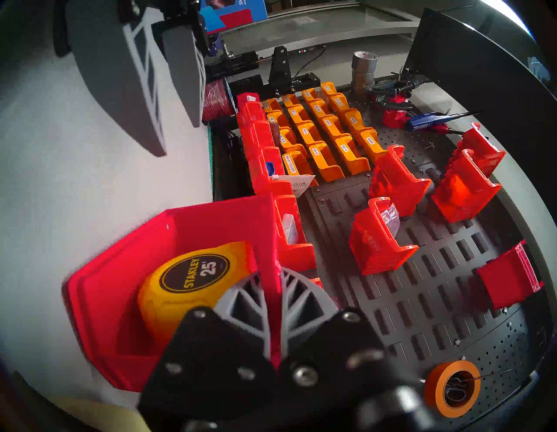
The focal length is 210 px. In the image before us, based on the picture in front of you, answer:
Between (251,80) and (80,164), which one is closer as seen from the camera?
(80,164)

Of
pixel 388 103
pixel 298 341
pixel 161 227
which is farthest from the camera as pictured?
pixel 388 103

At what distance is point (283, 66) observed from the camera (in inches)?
24.26

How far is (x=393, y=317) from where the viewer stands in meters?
0.398

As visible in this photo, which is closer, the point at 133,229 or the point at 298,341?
the point at 298,341

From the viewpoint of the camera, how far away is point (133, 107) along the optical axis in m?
0.079

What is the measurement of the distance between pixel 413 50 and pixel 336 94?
46.7 cm

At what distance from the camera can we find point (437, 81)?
28.90 inches

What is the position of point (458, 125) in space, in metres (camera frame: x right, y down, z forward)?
(0.748, -0.361, 0.726)

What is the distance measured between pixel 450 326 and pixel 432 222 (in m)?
0.243

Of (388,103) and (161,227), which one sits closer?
(161,227)

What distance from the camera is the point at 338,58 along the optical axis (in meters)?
1.183

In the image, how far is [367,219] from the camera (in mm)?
358

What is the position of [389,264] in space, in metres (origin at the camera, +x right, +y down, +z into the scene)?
(0.215, 0.094, 0.381)

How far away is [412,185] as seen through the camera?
14.90 inches

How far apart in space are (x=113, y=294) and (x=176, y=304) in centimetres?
4.4

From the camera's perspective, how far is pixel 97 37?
0.175ft

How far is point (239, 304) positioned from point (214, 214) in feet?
0.413

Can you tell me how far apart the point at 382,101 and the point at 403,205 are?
313 millimetres

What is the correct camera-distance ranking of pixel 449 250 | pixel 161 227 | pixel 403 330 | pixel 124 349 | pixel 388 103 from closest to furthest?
pixel 124 349 < pixel 161 227 < pixel 403 330 < pixel 449 250 < pixel 388 103

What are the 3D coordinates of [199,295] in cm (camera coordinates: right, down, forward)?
(-3.9, 4.3, 10.7)

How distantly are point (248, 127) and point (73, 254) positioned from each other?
1.475ft

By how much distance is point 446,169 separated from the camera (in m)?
0.529
